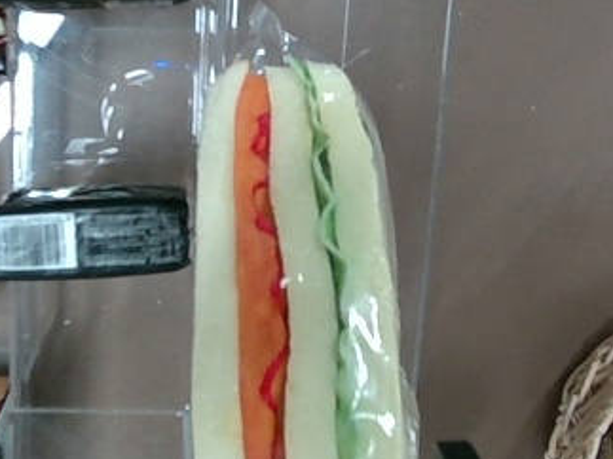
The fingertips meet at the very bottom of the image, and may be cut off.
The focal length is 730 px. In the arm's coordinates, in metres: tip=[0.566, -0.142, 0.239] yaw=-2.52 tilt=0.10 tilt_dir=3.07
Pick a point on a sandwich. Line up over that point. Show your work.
Sandwich: pixel (304, 433)
Going straight down, the gripper lands at: (225, 396)
Error right in the picture ≈ 0.018 m
Error up in the picture ≈ -0.006 m
Picture right, in the arm's axes = (cos(yaw), sin(yaw)) = (cos(-2.52), sin(-2.52)) = (-0.813, -0.582)
Picture up, in the arm's axes = (-sin(yaw), cos(yaw)) = (0.582, -0.813)
Move = error right × picture right + error up × picture up = 0.018 × (-0.813, -0.582) + (-0.006) × (0.582, -0.813) = (-0.018, -0.006) m
New position = tip + move = (0.566, -0.142) + (-0.018, -0.006) = (0.548, -0.148) m
Length of the move = √((-0.018)² + (-0.006)²) = 0.019 m
Lined up already (within 0.02 m)? 0.019 < 0.02, so yes
